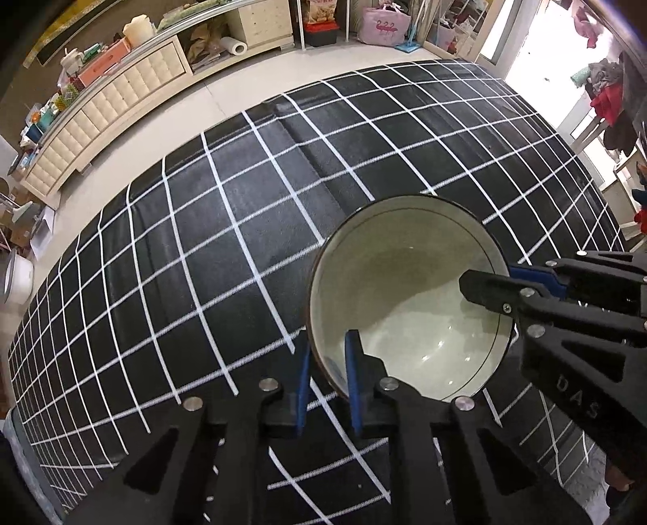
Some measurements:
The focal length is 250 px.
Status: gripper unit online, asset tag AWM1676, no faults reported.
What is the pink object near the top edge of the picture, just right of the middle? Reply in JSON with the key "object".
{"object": "bag"}
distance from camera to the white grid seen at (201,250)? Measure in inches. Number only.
6.9
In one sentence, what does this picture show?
It shows black grippers around a pale bowl on a table with a black and white checked covering, in a cluttered room.
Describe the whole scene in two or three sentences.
A pale bowl with a dark rim sits on a table covered by a black cloth with a white grid pattern, with black gripper jaws reaching in from the bottom and right. Behind the table is a room with a cream-coloured cabinet holding assorted household items and a pink bag near the wall. Bright light comes in at the upper right, where clothes are hanging.
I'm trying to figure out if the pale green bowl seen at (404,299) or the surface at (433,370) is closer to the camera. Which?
surface at (433,370)
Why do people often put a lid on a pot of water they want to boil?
A lid traps heat and steam, so the water boils faster.
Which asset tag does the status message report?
The asset tag is AWM1676.
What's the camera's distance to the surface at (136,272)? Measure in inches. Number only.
6.8
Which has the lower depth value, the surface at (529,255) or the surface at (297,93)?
surface at (529,255)
